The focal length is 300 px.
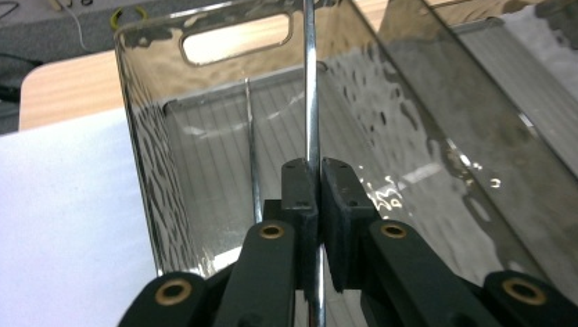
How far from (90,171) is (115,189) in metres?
0.026

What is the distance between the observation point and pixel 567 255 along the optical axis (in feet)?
0.523

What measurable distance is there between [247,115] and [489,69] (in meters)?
0.232

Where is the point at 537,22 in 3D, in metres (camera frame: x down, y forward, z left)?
(-0.132, 0.278, -0.232)

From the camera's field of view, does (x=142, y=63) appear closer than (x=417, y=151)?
No

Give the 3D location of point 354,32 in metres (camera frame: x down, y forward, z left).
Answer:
(-0.092, 0.209, -0.046)

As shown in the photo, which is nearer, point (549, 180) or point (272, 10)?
point (549, 180)

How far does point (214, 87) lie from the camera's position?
256mm

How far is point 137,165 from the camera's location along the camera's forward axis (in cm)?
13.7

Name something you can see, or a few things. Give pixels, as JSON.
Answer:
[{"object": "stick", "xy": [312, 93]}]

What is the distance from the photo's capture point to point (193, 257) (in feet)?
0.618

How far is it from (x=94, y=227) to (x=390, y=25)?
27.2cm

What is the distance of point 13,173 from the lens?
218mm

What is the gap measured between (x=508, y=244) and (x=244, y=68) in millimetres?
215

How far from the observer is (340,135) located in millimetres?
240

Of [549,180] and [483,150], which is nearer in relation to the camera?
[549,180]

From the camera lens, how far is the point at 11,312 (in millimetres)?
178

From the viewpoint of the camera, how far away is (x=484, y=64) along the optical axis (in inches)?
11.17
